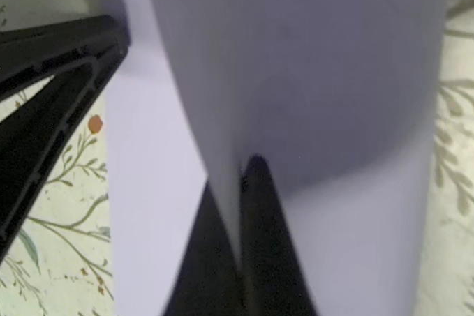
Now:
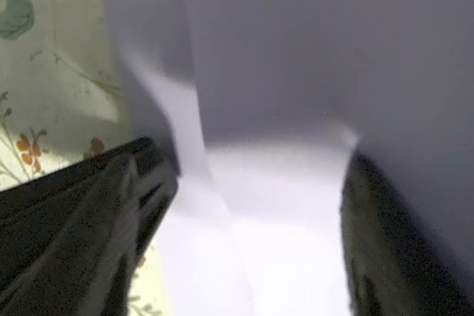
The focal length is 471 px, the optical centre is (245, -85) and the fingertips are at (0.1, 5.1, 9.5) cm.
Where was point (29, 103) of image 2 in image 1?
[21, 11]
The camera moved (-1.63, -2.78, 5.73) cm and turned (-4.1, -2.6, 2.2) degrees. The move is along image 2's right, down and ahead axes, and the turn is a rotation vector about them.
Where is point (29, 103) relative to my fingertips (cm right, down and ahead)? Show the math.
Same point in image 1: (21, 11)
Lens distortion: small
Without the rotation = (21, 11) rotated by (4.1, 2.6, -2.2) degrees = (52, -17)
Parallax in y = -17 − 103 = -120 px
Pixels from centre = -17 − (-85) = 68 px
Depth = (focal length × move down − pixels from centre × move ahead) ÷ parallax = (471 × (-2.78) − 68 × 5.73) ÷ (-120) = (-1309.38 − 389.64) ÷ (-120) = -1699.02 ÷ (-120) = 14.2 cm
Right of the camera ≈ -6.5 cm
Down from the camera ≈ 5.3 cm
Offset = (right, down, depth) − fingertips = (-6.5, 5.3, 14.2) − (0.1, 5.1, 9.5) = (-6.6, 0.2, 4.7) cm
Between the fingers? no
